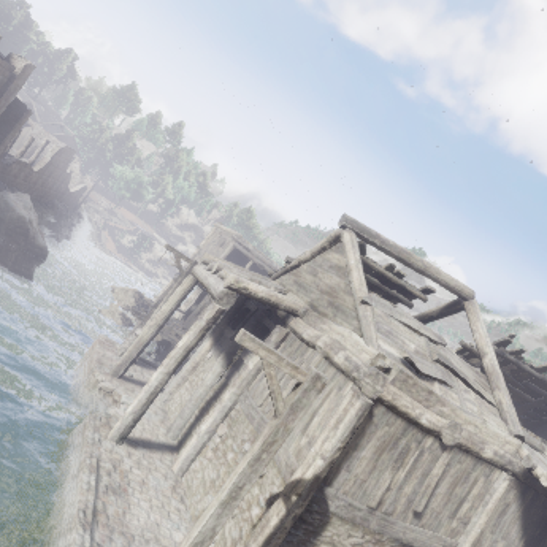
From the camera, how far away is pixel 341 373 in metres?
11.0

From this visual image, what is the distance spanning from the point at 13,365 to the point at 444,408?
14.3 m

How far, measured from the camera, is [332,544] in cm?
1043

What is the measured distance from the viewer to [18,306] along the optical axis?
24.7 m

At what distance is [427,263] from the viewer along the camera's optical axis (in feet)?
49.6

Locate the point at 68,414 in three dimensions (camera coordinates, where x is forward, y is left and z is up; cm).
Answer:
(1622, 620, -442)

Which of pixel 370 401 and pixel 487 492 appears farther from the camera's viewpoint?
pixel 487 492

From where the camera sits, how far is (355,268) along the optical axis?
1302cm

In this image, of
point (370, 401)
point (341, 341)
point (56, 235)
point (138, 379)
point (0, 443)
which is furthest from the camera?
point (56, 235)

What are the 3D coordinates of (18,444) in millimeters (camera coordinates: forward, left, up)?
(13289, 6312, -4351)

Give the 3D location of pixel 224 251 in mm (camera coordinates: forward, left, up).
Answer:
(46837, 4162, 1845)

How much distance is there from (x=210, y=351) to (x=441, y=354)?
9.31 m

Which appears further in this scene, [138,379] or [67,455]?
[138,379]

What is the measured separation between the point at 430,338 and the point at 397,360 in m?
2.11

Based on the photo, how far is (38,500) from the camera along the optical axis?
1151 cm

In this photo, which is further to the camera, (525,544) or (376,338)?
(525,544)

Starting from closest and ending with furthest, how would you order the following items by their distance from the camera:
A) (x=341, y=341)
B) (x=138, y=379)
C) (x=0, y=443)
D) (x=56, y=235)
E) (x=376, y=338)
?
(x=376, y=338) → (x=341, y=341) → (x=0, y=443) → (x=138, y=379) → (x=56, y=235)

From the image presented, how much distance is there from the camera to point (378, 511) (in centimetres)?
1064

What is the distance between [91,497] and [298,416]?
5.64m

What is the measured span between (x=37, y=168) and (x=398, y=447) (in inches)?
2071

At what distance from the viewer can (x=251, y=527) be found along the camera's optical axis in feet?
33.7

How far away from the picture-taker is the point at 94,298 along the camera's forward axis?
124ft

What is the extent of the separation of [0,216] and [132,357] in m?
18.7
